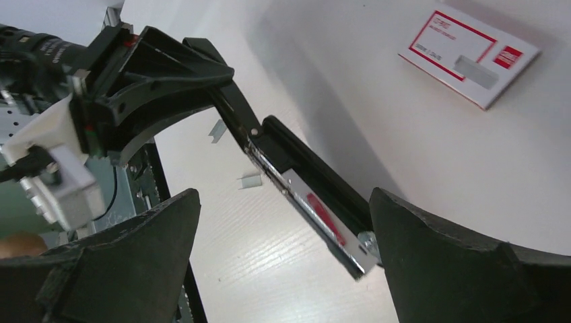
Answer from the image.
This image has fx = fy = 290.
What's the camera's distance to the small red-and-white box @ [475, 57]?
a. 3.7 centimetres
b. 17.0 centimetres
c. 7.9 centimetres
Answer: b
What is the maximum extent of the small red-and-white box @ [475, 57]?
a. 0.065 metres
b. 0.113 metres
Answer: a
